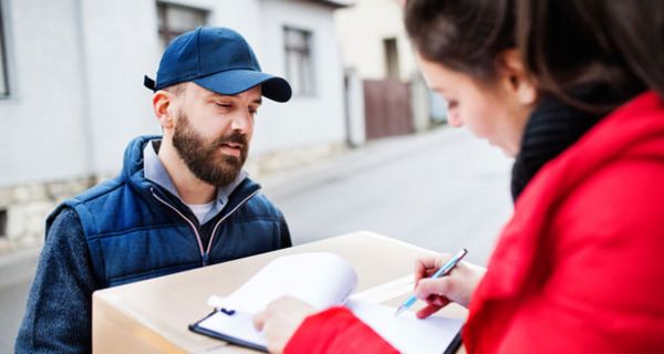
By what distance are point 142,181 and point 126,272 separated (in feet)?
0.67

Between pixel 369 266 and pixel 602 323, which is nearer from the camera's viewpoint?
pixel 602 323

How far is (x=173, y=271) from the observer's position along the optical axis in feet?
4.28

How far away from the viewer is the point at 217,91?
1.34 meters

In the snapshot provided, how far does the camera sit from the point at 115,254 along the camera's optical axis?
4.11 feet

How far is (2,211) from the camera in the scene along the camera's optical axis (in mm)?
4645

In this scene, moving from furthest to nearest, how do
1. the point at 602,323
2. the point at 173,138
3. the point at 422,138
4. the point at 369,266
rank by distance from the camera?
the point at 422,138
the point at 173,138
the point at 369,266
the point at 602,323

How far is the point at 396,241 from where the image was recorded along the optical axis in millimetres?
1252

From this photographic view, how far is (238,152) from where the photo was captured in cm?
144

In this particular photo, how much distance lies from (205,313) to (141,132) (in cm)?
517

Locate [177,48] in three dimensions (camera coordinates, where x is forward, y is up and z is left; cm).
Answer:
(138, 30, 36)

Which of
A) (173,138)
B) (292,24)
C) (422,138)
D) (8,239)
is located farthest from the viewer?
(422,138)

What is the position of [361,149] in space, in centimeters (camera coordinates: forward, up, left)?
(1130, 52, -56)

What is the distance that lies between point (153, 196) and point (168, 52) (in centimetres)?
35

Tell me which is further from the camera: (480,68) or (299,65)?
(299,65)

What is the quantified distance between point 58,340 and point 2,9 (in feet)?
14.1

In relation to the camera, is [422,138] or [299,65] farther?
[422,138]

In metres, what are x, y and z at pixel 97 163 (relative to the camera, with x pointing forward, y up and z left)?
(5.31, 0.12, 2.10)

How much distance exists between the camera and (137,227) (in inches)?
51.3

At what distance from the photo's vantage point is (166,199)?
1.32 metres

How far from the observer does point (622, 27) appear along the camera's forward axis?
0.51 m

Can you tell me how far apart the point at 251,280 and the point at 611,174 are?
509mm

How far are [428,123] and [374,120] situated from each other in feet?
9.49
